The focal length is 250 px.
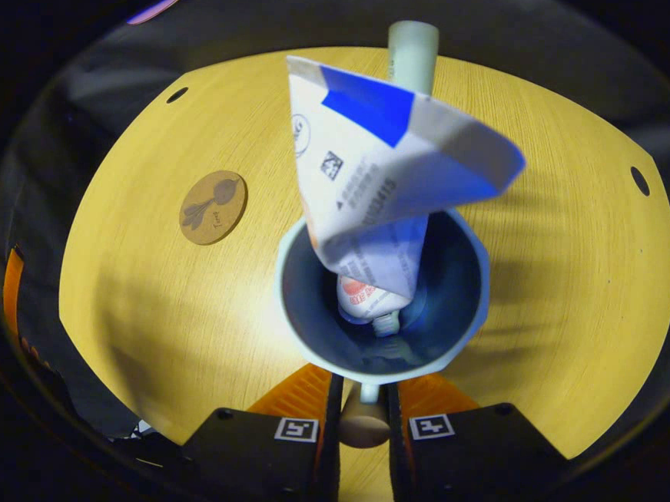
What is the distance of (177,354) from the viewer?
0.19m

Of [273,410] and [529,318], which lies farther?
[529,318]

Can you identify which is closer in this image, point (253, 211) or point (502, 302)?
point (502, 302)

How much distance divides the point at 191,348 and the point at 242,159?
0.22 m

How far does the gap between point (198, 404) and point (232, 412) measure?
180 millimetres

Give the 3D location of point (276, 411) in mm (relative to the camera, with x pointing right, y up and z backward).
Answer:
(-26, -73, -78)

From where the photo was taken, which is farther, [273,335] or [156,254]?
[156,254]

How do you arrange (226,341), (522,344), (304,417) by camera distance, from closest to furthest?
1. (304,417)
2. (522,344)
3. (226,341)

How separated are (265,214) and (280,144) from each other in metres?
0.09

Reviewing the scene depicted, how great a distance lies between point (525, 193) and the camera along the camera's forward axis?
0.17 m

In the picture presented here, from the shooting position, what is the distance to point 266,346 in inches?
6.98

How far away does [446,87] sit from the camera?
0.702ft

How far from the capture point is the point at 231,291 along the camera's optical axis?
0.637 feet

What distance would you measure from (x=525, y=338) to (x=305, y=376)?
6.56 inches

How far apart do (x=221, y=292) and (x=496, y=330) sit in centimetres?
22.5

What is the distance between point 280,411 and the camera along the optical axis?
7.8 cm

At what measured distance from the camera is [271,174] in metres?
0.22

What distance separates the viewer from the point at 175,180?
0.24 meters

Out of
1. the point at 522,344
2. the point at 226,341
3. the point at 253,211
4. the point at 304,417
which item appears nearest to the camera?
the point at 304,417

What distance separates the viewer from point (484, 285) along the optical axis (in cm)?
7.5

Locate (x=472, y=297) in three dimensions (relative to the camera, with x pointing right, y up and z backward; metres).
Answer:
(0.050, -0.020, -0.080)

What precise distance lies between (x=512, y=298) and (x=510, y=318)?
0.02 metres

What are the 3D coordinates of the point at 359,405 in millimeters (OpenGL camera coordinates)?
(8, -72, -82)
